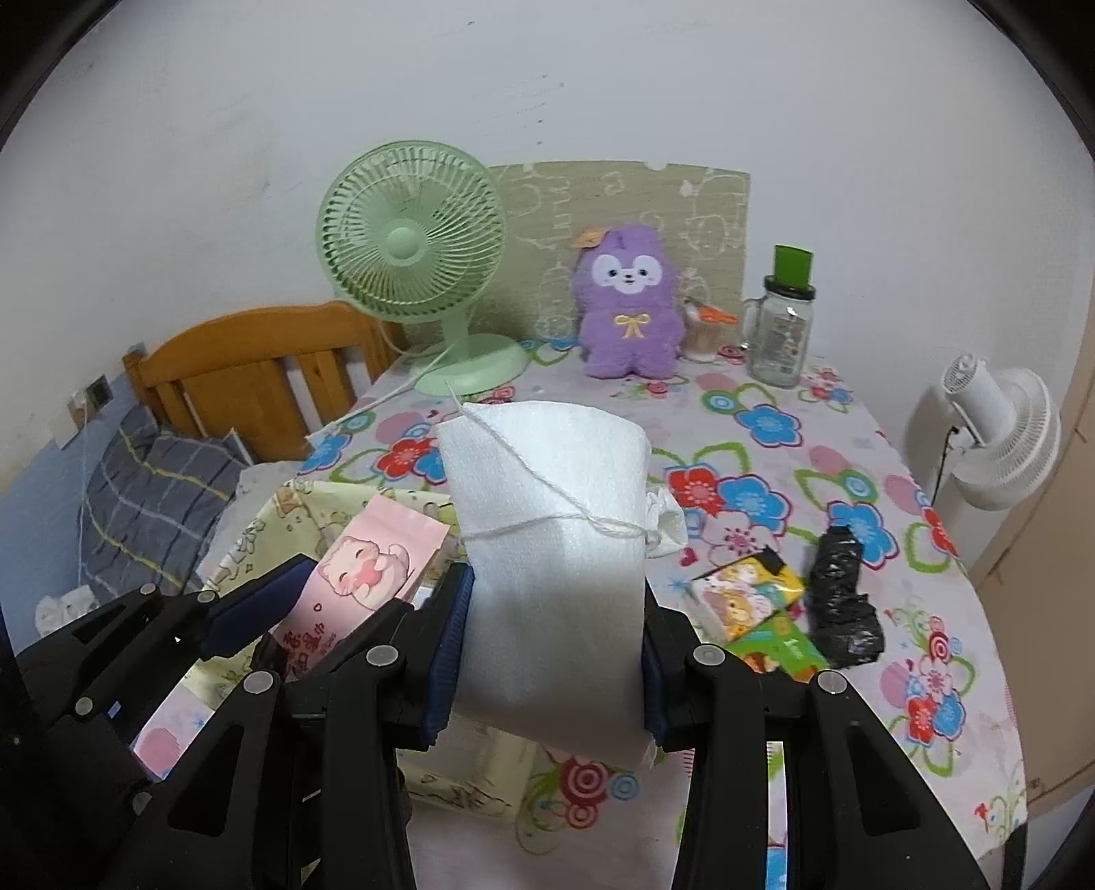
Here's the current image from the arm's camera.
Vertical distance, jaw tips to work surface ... 141 mm
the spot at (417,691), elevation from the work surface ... 176 mm
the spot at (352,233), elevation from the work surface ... 230 mm
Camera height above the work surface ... 251 mm
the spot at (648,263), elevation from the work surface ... 138 mm
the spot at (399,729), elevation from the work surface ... 177 mm
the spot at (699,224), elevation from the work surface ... 189 mm
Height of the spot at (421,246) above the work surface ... 201 mm
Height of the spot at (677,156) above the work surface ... 293 mm
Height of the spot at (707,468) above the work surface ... 0 mm
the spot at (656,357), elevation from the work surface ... 31 mm
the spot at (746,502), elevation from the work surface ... 0 mm
